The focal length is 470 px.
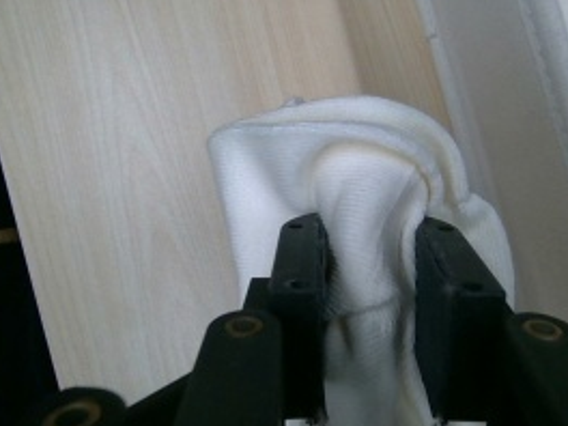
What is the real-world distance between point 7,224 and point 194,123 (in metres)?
0.213

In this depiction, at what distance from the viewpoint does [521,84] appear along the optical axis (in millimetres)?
143

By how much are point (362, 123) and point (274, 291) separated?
0.043m

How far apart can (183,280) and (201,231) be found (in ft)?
0.085

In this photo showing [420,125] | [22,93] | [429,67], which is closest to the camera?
[420,125]

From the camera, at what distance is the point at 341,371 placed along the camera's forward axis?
0.304 feet

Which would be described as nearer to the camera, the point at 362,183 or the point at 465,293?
the point at 465,293

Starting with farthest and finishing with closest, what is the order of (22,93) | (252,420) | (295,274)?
(22,93) → (295,274) → (252,420)

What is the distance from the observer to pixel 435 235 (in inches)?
3.52

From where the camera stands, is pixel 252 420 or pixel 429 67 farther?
pixel 429 67

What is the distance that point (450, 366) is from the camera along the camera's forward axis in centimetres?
7.4

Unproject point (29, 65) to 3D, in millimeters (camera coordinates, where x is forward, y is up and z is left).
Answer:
(250, 76, 130)

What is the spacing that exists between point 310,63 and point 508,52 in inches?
4.22

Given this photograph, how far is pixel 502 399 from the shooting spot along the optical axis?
69 mm

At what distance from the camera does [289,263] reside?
0.272 ft

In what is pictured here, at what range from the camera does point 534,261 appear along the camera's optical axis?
176 mm

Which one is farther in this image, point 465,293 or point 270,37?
point 270,37

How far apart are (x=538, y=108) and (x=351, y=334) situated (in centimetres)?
9.5

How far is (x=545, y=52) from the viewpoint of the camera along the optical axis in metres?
0.125

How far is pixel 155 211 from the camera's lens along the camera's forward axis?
0.239 m

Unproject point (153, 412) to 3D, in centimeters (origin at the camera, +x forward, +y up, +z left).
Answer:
(6.4, -2.7, 1.7)

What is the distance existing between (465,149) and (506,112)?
5.6cm

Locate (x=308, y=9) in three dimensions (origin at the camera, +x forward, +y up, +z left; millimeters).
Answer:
(235, 102, -13)
